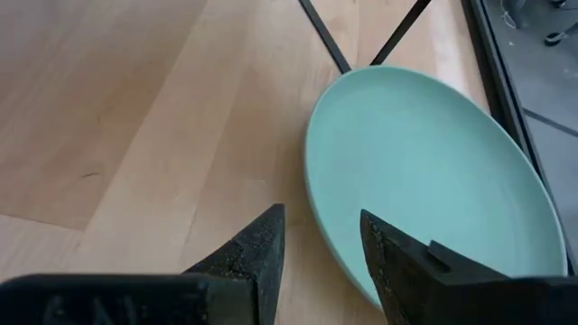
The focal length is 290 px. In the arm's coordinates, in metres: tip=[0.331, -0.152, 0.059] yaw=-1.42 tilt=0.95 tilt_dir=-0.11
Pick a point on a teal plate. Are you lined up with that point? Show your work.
Teal plate: at (424, 171)
Spot straight below the gripper: (270, 254)
Offset right in the image ≈ 0.113 m
Offset up in the image ≈ 0.067 m
Image right, in the arm's axes = (cos(yaw), sin(yaw)) = (cos(-1.42), sin(-1.42)) = (0.150, -0.989)
Image up, in the arm's axes = (-sin(yaw), cos(yaw)) = (0.989, 0.150)
Move = offset right · image right + offset up · image up = 0.113 · (0.150, -0.989) + 0.067 · (0.989, 0.150) = (0.083, -0.102) m
Goal = tip + move = (0.331, -0.152) + (0.083, -0.102) = (0.414, -0.254) m
Distance to move = √(0.083² + (-0.102)²) = 0.132 m
Lined up (within 0.02 m)? 0.132 ≥ 0.02, so no
